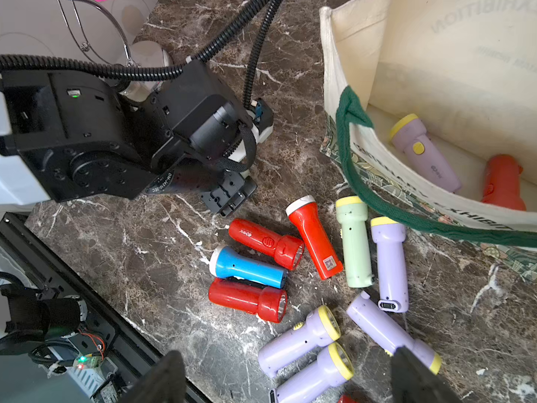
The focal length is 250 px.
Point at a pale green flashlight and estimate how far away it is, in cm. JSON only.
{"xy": [351, 208], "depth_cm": 35.3}
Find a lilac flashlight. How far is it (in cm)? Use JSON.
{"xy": [376, 323], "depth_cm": 32.8}
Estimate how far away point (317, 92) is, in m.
0.447
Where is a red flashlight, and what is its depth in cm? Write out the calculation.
Position in the image: (301, 211)
Edges: (297, 200), (334, 274)
Size in the image = √((334 - 297)² + (274 - 200)²) = 83 px
True size ≈ 11.4 cm
Depth = focal length × true size / size in the image = 250 × 11.4 / 83 = 34.3 cm
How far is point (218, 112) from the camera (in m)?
0.212
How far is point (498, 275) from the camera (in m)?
0.337
